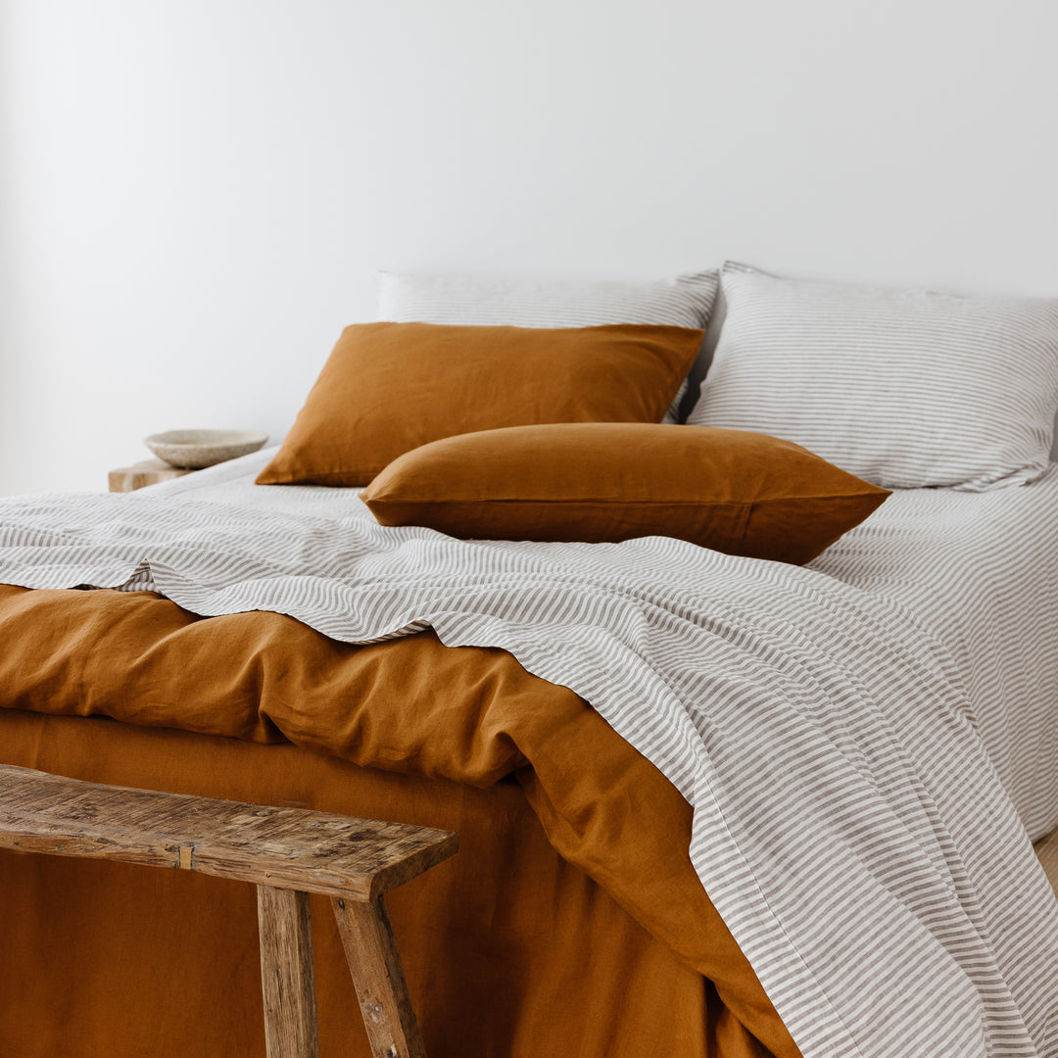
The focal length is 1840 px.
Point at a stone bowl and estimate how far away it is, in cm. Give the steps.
Pixel: (203, 446)
Endpoints: (148, 448), (266, 439)
Apparent size = √((266 - 148)² + (448 - 439)²) = 118 px
Actual size ≈ 22.8 cm
Depth = focal length × actual size / apparent size = 1840 × 22.8 / 118 = 355.5 cm
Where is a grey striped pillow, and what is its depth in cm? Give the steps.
Pixel: (547, 302)
Endpoints: (379, 295), (712, 308)
Apparent size = √((712 - 379)² + (308 - 295)²) = 333 px
Actual size ≈ 59.8 cm
Depth = focal length × actual size / apparent size = 1840 × 59.8 / 333 = 330.4 cm
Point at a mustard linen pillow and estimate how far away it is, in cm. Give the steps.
Pixel: (627, 487)
Endpoints: (373, 483), (886, 495)
Apparent size = √((886 - 373)² + (495 - 483)²) = 513 px
Actual size ≈ 68.2 cm
Depth = focal length × actual size / apparent size = 1840 × 68.2 / 513 = 244.6 cm
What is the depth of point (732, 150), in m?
3.285
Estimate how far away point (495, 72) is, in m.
3.441
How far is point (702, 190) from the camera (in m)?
3.315
